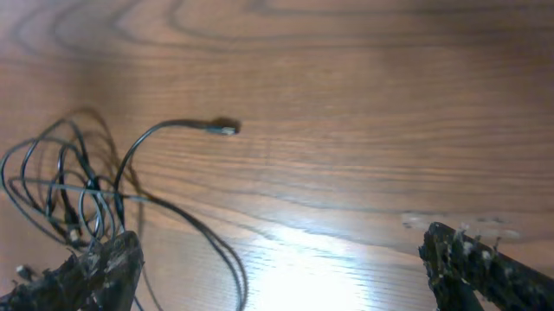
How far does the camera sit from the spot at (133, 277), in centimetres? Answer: Depth: 9.1cm.
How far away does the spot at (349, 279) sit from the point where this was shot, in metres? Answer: Somewhere near 0.262m.
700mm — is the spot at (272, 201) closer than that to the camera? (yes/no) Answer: Yes
